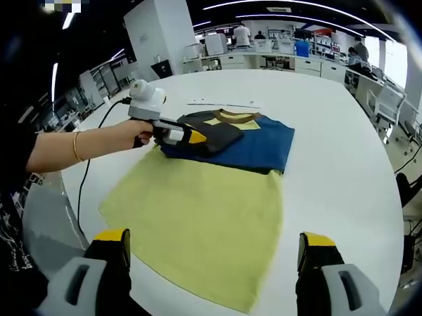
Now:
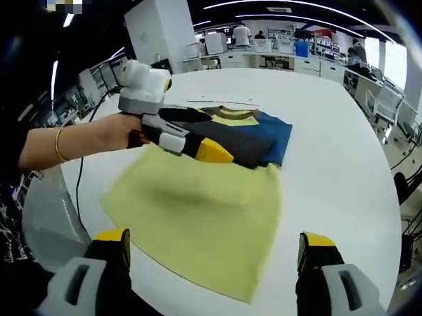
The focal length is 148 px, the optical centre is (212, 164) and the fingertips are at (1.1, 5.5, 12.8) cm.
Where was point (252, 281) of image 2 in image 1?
[251, 294]
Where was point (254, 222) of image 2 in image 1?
[255, 231]
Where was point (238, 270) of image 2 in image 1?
[238, 281]
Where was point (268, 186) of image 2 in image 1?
[269, 194]
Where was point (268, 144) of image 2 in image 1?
[269, 149]
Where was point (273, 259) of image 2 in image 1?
[273, 270]
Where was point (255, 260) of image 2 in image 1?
[255, 273]
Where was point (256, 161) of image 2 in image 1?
[257, 168]
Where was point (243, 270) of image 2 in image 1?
[242, 282]
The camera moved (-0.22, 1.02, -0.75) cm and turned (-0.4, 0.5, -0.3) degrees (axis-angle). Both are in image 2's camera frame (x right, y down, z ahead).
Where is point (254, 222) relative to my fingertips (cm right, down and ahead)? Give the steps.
Same point in image 1: (255, 231)
Lens distortion: too large to triangulate
Estimated depth ≈ 20.1 cm
Right of the camera ≈ 6.2 cm
Down from the camera ≈ 8.5 cm
From the fingertips = (right, down, depth) − fingertips = (6.2, 8.5, 20.1) − (1.1, 5.5, 12.8) = (5.1, 3.0, 7.3) cm
Between the fingers? no
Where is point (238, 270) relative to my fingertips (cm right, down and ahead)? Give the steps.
Same point in image 1: (238, 281)
Lens distortion: too large to triangulate
Estimated depth ≈ 15.7 cm
Right of the camera ≈ 3.5 cm
Down from the camera ≈ 13.9 cm
From the fingertips = (right, down, depth) − fingertips = (3.5, 13.9, 15.7) − (1.1, 5.5, 12.8) = (2.4, 8.4, 2.9) cm
Between the fingers? no
